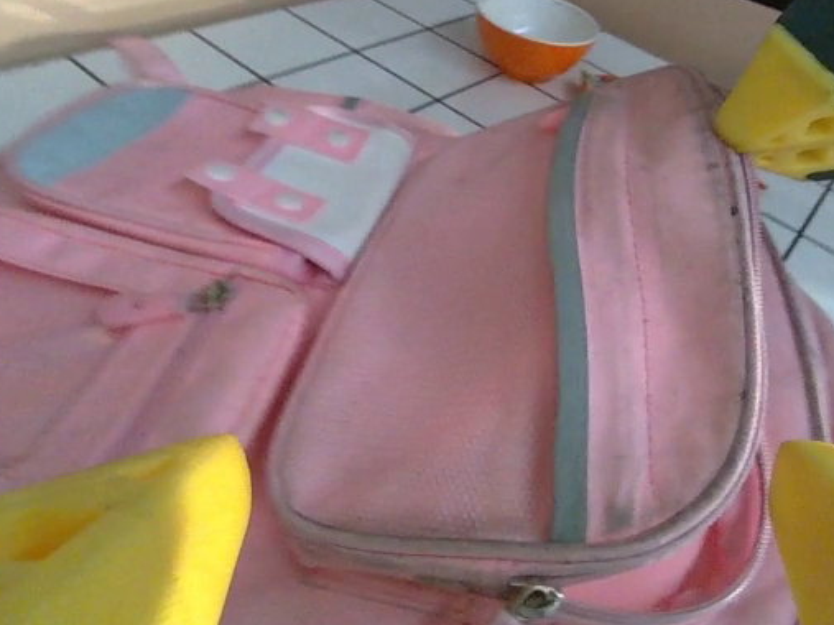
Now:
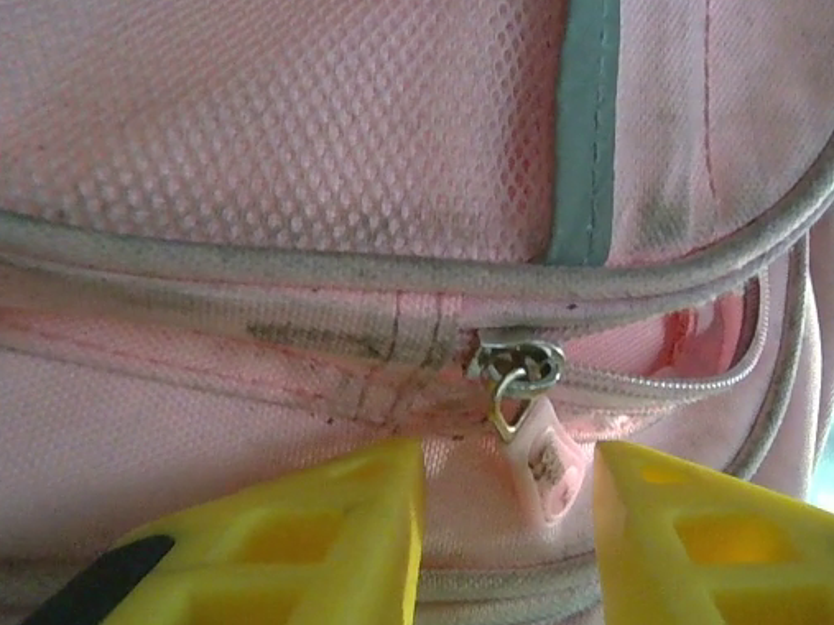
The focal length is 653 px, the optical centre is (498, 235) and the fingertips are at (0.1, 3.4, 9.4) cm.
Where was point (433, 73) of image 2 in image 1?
[497, 446]
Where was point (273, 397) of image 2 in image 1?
[437, 611]
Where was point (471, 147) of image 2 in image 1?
[514, 482]
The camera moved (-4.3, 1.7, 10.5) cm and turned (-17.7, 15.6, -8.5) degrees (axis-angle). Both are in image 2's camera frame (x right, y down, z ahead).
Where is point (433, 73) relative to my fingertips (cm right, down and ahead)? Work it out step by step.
Match in image 1: (497, 446)
Lens distortion: small
With the camera's turn undone = (497, 446) rotated by (17.7, -15.6, 8.5) degrees = (302, 225)
Parallax in y = 225 - 73 = 152 px
Pixels from centre = 225 - 235 = -10 px
Depth = (focal length · move down - pixels from centre · move ahead) / parallax = (653 · 1.7 - (-10) · 10.5) / 152 = (1110.1 - (-105)) / 152 = 1215.1 / 152 = 8.0 cm
Right of the camera = (x - centre x) · depth / focal length = (433 - 498) · 8.0 / 653 = -0.8 cm
Down from the camera = (y - centre y) · depth / focal length = (73 - 235) · 8.0 / 653 = -2.0 cm
Offset = (right, down, depth) - fingertips = (-0.8, -2.0, 8.0) - (0.1, 3.4, 9.4) = (-0.9, -5.4, -1.4) cm
If I closed now, would that point be between the fingertips? no
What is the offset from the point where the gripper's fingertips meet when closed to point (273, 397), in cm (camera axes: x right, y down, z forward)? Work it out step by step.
Match in image 1: (437, 611)
Lens distortion: too large to triangulate
Depth by eye ≈ 8.8 cm
Right of the camera = (x - centre x) · depth / focal length = (273 - 498) · 8.8 / 653 = -3.0 cm
Down from the camera = (y - centre y) · depth / focal length = (397 - 235) · 8.8 / 653 = 2.2 cm
Offset = (right, down, depth) - fingertips = (-3.0, 2.2, 8.8) - (0.1, 3.4, 9.4) = (-3.1, -1.2, -0.6) cm
If I closed now, would that point be between the fingertips? maybe
